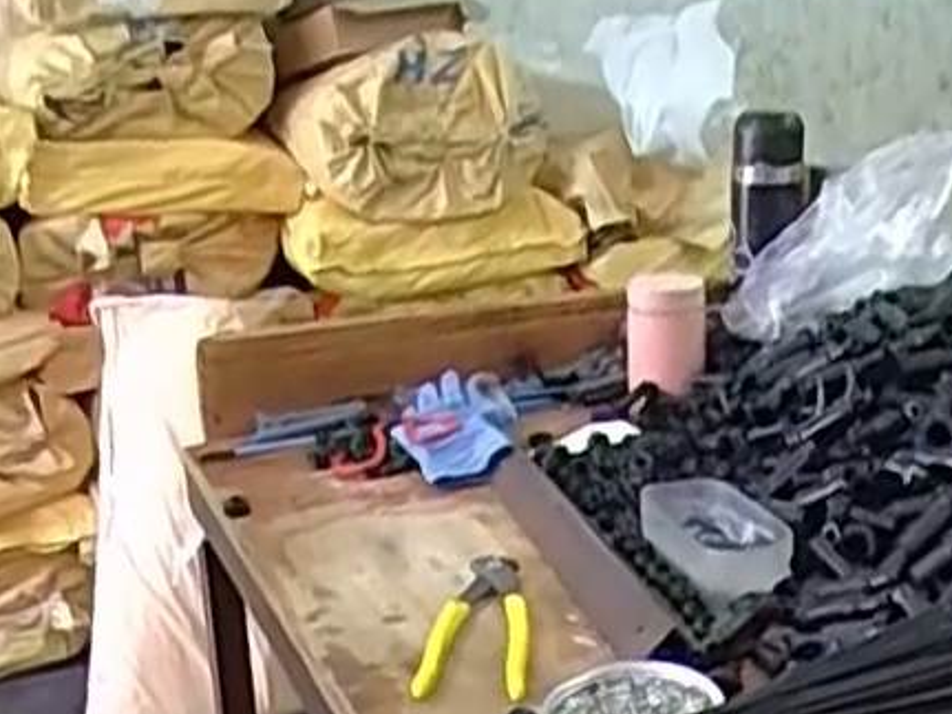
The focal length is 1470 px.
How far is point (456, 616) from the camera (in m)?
0.851
